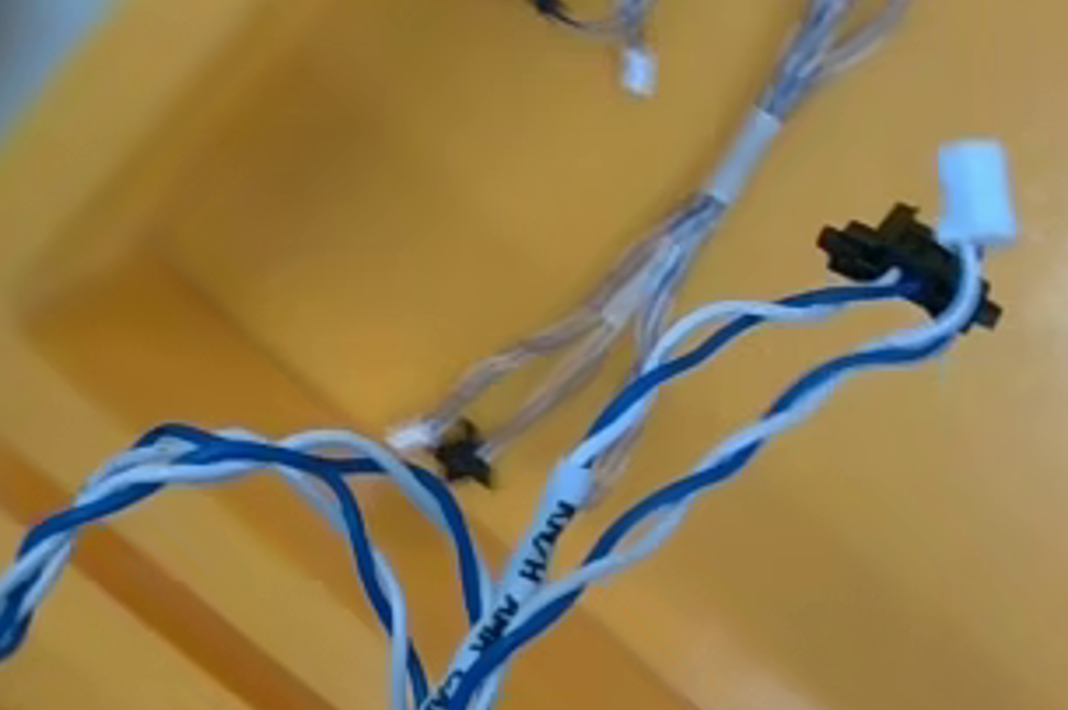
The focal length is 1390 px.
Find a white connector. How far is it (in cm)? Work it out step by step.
Pixel: (971, 183)
Edge pixels: (943, 195), (1013, 195)
Size in pixels = 1013 - 943 = 70 px
Actual size ≈ 1.4 cm
Depth = focal length * actual size / size in pixels = 1390 * 1.4 / 70 = 27.8 cm
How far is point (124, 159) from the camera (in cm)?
21.5
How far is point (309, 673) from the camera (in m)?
0.230
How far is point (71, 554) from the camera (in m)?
0.230
